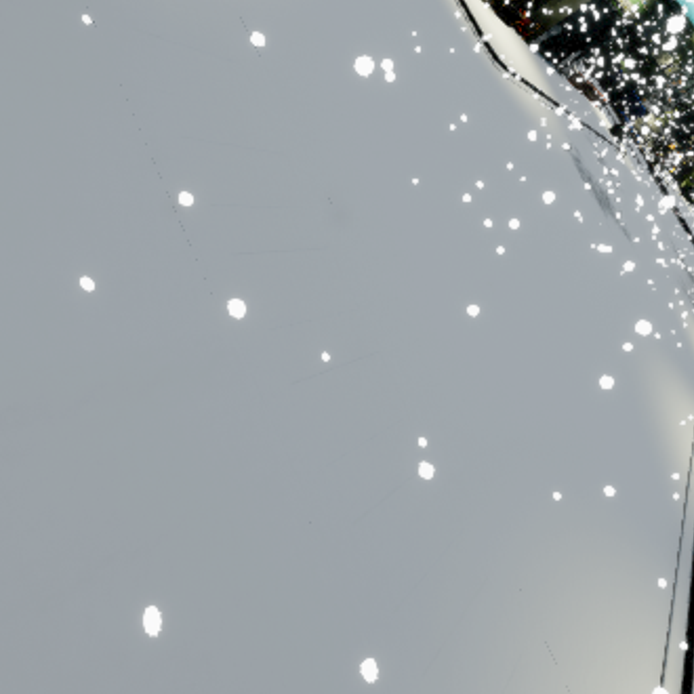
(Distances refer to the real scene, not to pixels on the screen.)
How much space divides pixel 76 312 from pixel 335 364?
3.02 meters

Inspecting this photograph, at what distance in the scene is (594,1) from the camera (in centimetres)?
3342

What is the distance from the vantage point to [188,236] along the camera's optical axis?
251 inches

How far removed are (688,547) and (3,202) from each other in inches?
590

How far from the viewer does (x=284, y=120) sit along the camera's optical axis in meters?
8.89

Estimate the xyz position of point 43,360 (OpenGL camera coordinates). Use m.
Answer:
(-2.02, -0.05, -4.73)

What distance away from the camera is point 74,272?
520 cm

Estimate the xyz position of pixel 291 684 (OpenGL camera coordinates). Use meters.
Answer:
(-0.37, -2.33, -5.32)

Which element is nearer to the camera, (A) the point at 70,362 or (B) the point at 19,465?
(B) the point at 19,465

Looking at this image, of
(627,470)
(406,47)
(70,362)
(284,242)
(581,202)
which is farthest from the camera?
(581,202)

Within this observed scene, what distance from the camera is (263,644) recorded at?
5268 mm

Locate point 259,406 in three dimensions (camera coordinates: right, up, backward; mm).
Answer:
(-753, -477, -6206)

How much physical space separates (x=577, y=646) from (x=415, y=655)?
3.57 meters

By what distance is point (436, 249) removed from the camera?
11205 mm

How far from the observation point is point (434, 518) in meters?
7.69

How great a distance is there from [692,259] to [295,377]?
6668 cm

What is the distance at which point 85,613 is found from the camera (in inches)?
171

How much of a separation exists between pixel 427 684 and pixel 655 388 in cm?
1634

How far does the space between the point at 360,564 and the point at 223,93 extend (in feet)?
18.0

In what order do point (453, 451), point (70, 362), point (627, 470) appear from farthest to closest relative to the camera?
point (627, 470) → point (453, 451) → point (70, 362)

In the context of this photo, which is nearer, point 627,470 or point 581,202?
point 627,470

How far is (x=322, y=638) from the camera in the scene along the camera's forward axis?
5729mm

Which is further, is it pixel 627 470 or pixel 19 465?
pixel 627 470
